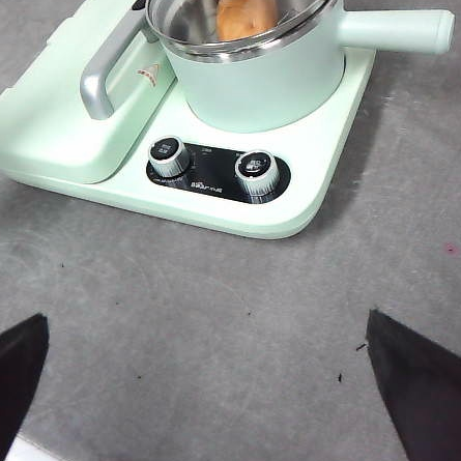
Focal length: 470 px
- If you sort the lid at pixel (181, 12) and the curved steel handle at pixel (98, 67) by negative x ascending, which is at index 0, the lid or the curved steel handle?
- the lid
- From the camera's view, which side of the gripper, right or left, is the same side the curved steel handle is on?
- left
